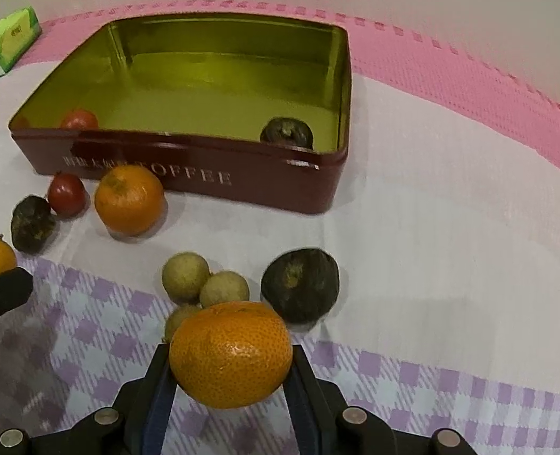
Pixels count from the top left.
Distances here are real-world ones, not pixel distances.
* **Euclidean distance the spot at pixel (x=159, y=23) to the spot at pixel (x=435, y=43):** 33 centimeters
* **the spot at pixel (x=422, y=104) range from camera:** 28 centimeters
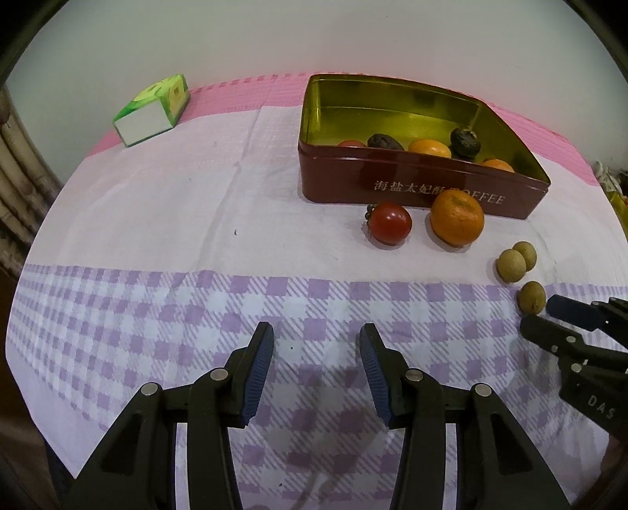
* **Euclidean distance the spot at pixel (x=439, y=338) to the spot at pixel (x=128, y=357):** 21 centimeters
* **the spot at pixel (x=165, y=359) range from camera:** 12 centimeters
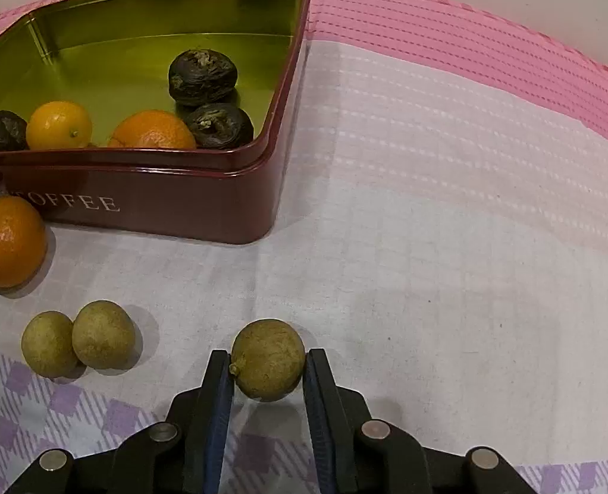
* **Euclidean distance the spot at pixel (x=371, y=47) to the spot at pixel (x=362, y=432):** 25 centimeters
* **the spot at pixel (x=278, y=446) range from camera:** 11 centimeters
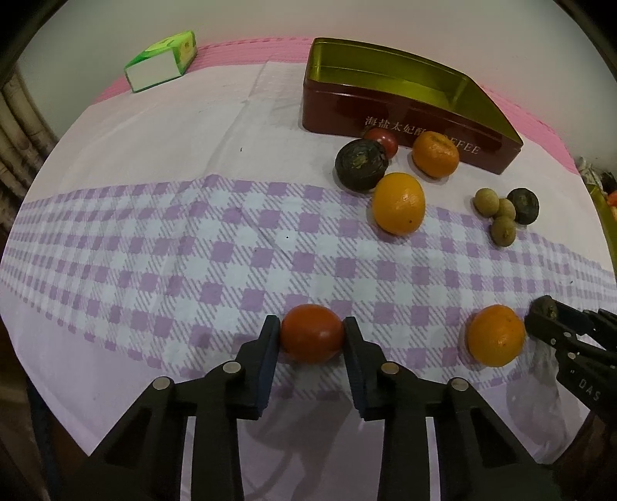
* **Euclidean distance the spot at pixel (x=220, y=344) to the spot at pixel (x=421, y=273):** 13 centimeters
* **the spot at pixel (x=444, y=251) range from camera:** 15 centimeters
